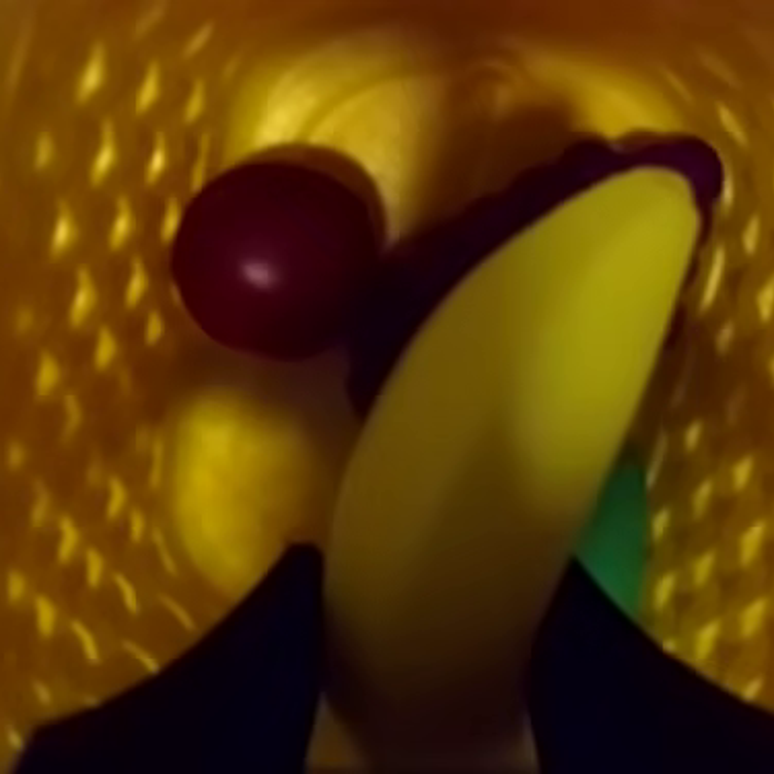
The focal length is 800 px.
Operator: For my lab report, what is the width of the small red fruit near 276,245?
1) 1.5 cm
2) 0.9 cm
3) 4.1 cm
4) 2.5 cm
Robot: 3
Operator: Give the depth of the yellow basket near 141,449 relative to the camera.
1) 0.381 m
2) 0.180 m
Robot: 2
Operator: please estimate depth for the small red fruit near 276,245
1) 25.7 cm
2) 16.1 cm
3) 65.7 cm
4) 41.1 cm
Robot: 2
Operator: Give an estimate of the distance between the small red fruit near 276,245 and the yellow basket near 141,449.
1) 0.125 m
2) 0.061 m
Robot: 2
